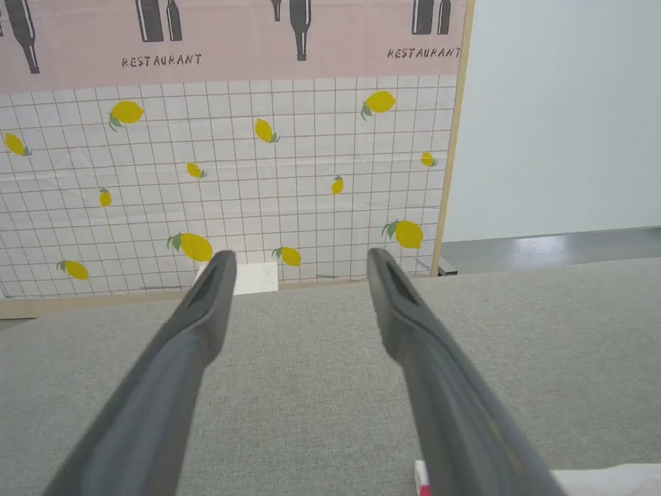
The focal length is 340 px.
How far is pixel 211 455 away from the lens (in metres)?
0.233

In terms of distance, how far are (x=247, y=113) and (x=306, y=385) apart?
0.657m

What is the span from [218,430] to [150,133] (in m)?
0.714

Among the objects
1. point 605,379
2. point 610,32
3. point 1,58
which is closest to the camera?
point 605,379

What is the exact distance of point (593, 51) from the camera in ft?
3.356

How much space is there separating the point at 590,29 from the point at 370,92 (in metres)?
0.729

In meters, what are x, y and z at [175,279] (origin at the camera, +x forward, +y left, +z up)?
(0.912, 0.438, -0.088)

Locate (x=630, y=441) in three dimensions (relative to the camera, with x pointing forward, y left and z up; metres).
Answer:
(0.255, -0.211, -0.137)

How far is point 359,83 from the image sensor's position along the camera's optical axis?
0.776m

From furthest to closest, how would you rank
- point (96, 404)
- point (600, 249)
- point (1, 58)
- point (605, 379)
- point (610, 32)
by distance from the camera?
point (600, 249) > point (610, 32) > point (1, 58) > point (605, 379) > point (96, 404)

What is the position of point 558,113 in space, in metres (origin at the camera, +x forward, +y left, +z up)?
(1.086, -0.693, 0.412)

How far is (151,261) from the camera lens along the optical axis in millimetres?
874

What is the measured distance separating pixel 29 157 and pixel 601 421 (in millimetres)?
1063

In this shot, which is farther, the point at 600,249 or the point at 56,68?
the point at 600,249

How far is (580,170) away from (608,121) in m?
0.164

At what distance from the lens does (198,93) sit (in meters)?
0.718

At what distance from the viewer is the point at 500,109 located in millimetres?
1047

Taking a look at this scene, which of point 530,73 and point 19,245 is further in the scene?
point 530,73

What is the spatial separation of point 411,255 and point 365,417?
768 millimetres

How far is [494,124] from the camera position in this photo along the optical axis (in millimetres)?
1064

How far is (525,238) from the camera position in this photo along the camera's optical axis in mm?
1297

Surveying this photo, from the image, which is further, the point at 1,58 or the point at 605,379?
the point at 1,58

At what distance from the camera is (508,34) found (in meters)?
0.959
